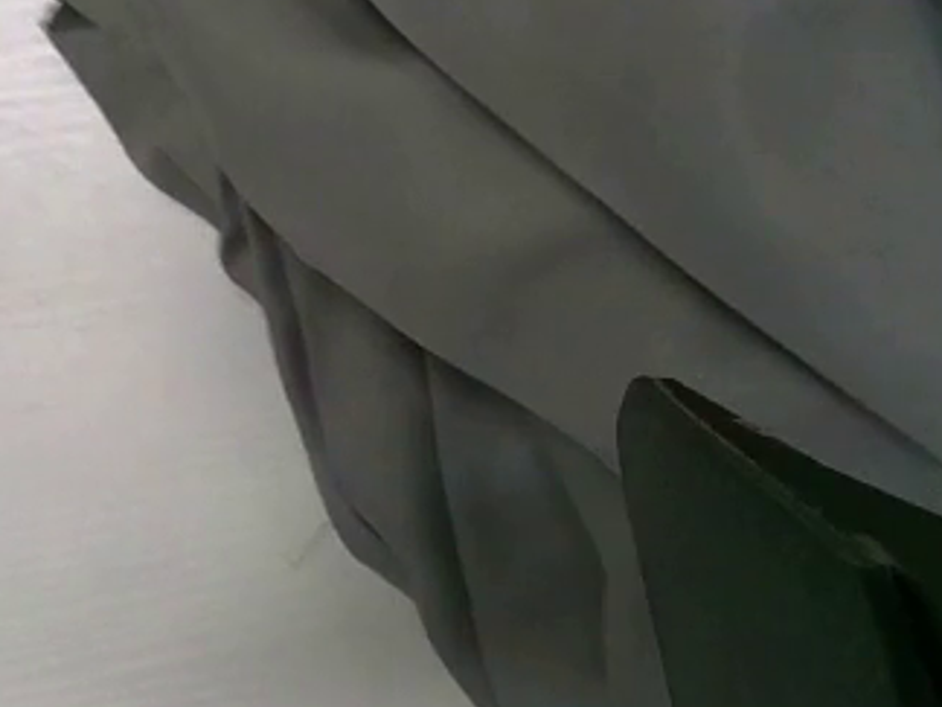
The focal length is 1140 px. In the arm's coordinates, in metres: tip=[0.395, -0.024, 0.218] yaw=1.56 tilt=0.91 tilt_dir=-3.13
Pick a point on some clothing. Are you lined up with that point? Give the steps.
Clothing: at (646, 91)
Spot straight below the gripper: (317, 353)
Error right in the image ~ 0.079 m
Error up in the image ~ 0.066 m
Image right, in the arm's axes = (cos(yaw), sin(yaw)) = (cos(1.56), sin(1.56)) = (0.011, 1.000)
Image up, in the arm's axes = (-sin(yaw), cos(yaw)) = (-1.000, 0.011)
Move = error right * image right + error up * image up = 0.079 * (0.011, 1.000) + 0.066 * (-1.000, 0.011) = (-0.065, 0.080) m
Goal = tip + move = (0.395, -0.024) + (-0.065, 0.080) = (0.330, 0.056) m
Distance to move = sqrt((-0.065)**2 + 0.080**2) = 0.103 m
Lined up (within 0.02 m)? 0.103 >= 0.02, so no
